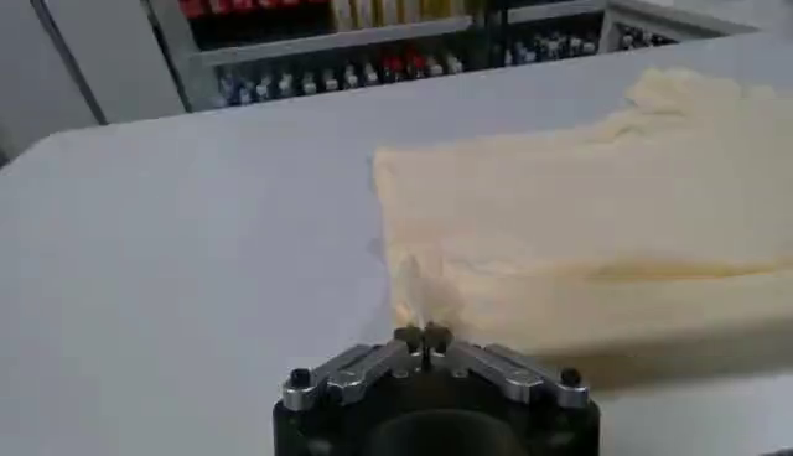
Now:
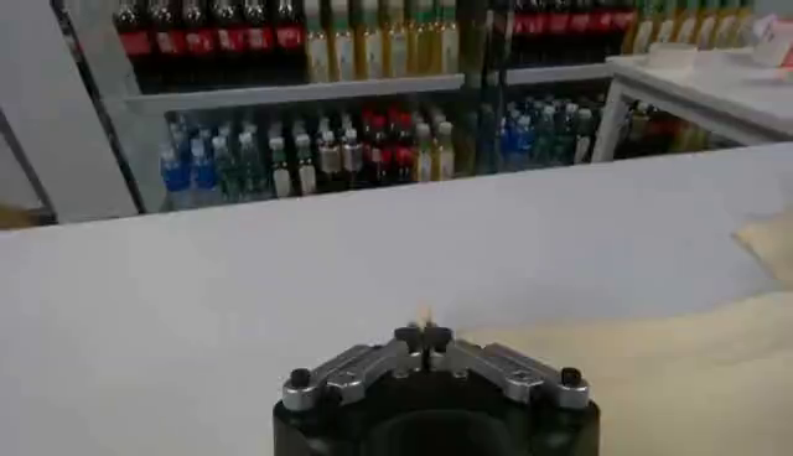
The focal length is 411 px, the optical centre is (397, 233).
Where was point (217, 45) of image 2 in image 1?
[256, 3]
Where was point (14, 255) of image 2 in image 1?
[151, 132]
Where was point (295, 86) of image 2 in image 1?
[323, 35]
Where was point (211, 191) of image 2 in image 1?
hidden
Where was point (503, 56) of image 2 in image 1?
out of view
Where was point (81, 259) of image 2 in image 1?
[190, 131]
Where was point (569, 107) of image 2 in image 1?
[573, 41]
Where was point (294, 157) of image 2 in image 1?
hidden
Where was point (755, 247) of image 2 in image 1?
[637, 101]
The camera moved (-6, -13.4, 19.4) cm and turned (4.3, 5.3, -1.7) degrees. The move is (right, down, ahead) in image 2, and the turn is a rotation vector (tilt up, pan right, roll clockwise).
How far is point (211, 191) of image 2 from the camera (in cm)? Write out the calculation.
Match in image 1: hidden, so can't triangulate
Depth by eye ≈ 117.3 cm
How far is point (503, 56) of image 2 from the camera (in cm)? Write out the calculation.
Match in image 1: out of view, so can't triangulate
Depth by eye ≈ 106.4 cm
